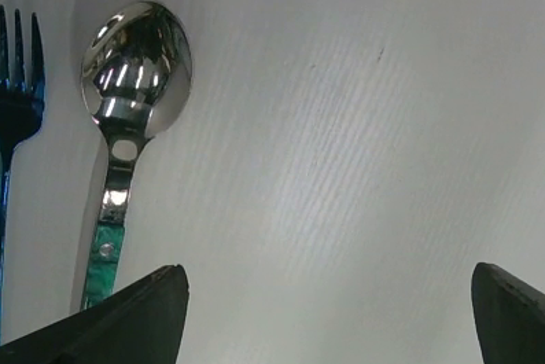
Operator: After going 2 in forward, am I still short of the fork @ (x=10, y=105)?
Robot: yes
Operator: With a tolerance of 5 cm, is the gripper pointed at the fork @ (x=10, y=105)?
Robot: no
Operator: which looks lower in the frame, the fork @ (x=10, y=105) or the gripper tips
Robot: the gripper tips
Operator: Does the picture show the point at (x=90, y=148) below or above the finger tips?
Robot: above
